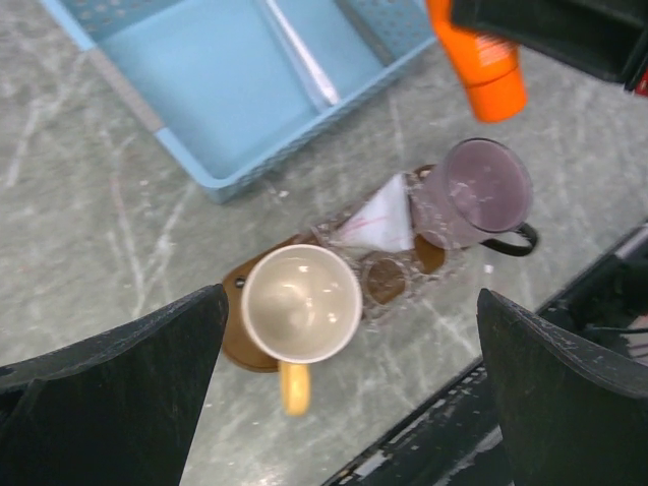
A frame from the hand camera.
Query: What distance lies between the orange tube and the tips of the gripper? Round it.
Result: 5 inches
